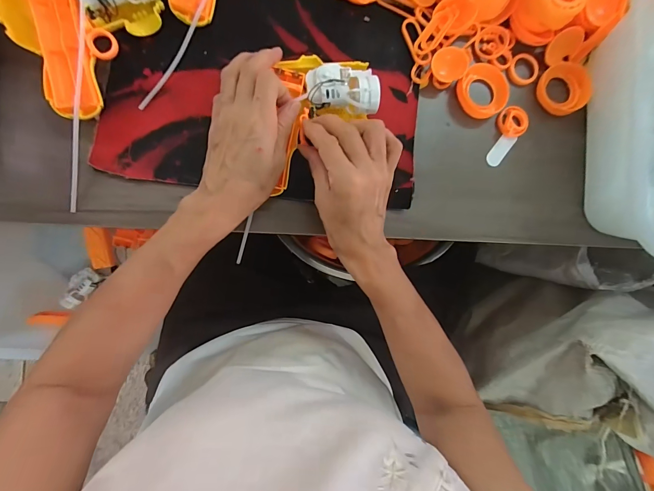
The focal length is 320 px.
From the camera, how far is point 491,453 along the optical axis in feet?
0.893

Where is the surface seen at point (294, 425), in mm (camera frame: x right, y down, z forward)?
(-23, 127, 225)

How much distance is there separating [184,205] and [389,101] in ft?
0.789

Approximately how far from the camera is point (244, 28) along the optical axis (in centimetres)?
33.0

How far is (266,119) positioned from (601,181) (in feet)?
1.187

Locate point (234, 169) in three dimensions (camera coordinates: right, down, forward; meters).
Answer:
(-0.078, -0.064, 0.267)

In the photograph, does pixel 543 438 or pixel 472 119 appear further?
pixel 543 438

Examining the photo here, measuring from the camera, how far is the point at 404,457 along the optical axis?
0.219 metres

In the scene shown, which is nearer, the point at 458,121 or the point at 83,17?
the point at 83,17

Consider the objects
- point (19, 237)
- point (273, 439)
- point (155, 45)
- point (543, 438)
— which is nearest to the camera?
point (273, 439)

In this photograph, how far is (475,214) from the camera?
1.239ft

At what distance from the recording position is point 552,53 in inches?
14.46

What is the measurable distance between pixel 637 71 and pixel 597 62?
6.0 centimetres

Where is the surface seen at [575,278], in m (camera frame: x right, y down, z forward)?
(0.369, 0.049, 0.472)

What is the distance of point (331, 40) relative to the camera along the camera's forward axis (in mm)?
348

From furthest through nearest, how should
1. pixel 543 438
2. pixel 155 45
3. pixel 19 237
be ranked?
pixel 19 237
pixel 543 438
pixel 155 45

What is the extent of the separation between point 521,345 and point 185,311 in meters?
0.470

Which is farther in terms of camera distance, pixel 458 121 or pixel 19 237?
pixel 19 237

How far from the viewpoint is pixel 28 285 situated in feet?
1.822

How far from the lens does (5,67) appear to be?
305 millimetres

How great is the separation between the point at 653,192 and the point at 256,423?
409 mm

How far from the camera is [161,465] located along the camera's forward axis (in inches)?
7.44

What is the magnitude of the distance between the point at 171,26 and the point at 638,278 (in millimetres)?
695
